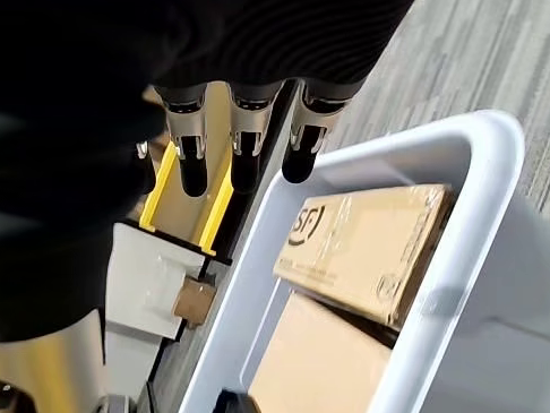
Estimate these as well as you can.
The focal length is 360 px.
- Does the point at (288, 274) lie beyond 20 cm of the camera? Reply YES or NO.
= YES
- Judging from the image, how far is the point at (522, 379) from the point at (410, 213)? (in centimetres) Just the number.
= 14.7
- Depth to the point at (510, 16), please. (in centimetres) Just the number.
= 85.1
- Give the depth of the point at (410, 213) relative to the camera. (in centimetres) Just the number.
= 33.1
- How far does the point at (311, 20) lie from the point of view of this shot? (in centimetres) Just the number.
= 7.5
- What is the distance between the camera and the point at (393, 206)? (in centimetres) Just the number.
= 35.4
